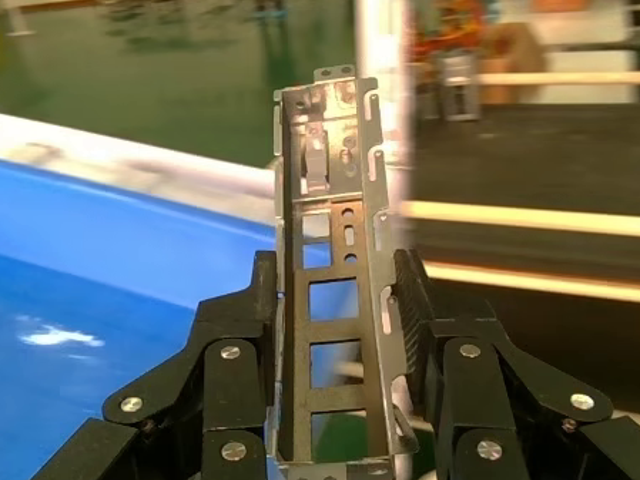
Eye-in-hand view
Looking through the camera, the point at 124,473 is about 10 centimeters away.
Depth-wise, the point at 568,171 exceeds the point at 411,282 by 102 centimeters.
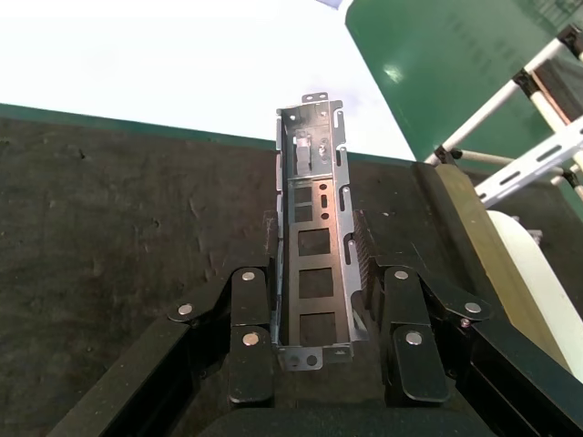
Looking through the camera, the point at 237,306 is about 11 centimeters away.
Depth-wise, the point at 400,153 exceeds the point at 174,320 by 51 centimeters.
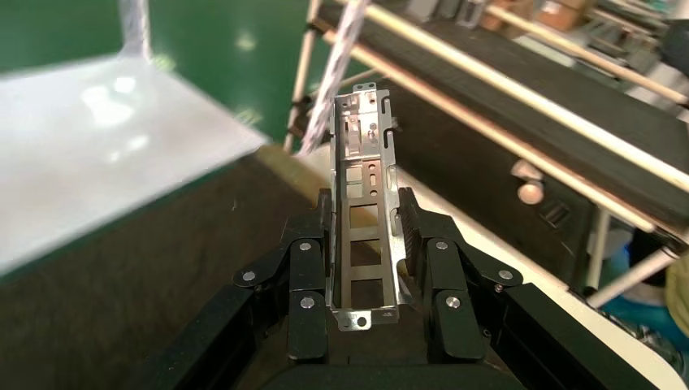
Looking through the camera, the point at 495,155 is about 146 centimeters away.
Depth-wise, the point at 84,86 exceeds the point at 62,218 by 17 centimeters.
